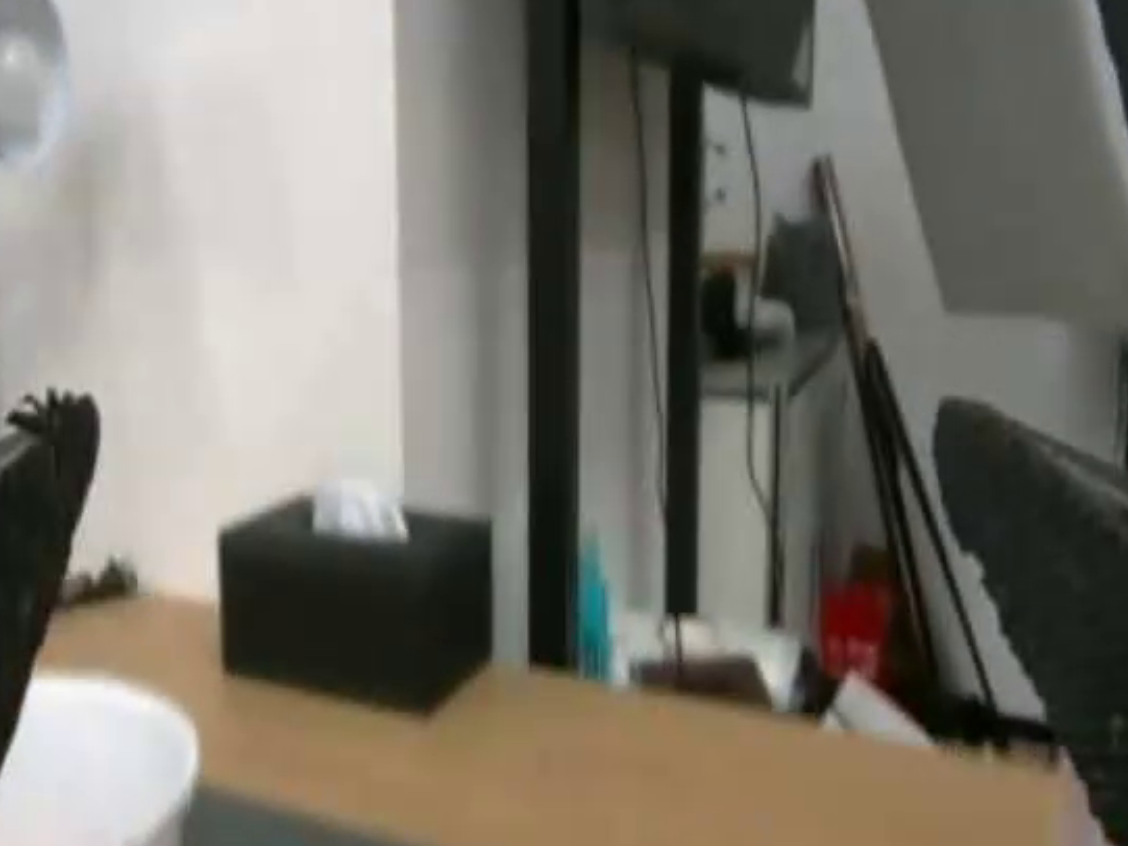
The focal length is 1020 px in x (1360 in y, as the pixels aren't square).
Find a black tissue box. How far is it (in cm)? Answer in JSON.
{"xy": [386, 624], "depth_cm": 77.3}
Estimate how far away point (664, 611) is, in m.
1.51
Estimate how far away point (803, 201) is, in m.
2.74
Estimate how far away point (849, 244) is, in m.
2.70
